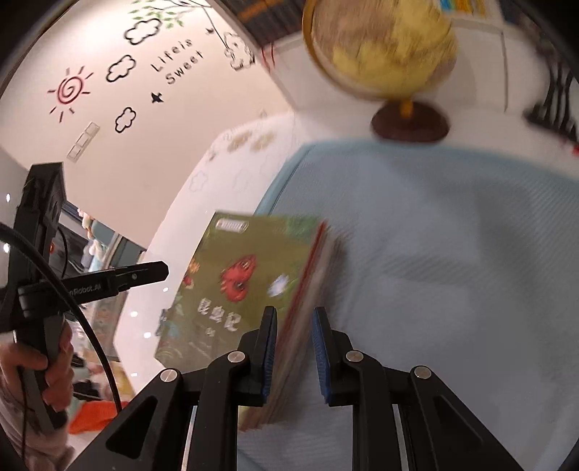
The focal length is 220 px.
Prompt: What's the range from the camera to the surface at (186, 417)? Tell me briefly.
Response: That's 5.8cm.

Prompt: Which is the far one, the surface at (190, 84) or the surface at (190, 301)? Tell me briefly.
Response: The surface at (190, 84) lies farther out.

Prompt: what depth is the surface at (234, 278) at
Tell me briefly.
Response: The surface at (234, 278) sits about 21.9cm away.

